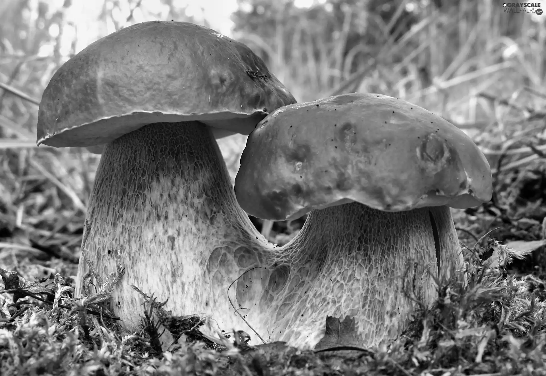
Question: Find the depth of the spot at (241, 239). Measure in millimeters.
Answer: 286 mm

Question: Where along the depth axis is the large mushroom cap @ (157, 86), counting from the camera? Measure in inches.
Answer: 9.6 in

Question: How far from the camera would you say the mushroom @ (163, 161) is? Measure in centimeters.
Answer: 28.0 cm

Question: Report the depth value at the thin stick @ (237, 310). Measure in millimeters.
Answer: 273 mm

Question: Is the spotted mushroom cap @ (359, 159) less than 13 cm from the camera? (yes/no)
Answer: no

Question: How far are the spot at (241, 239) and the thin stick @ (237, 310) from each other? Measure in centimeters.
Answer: 3.3 cm

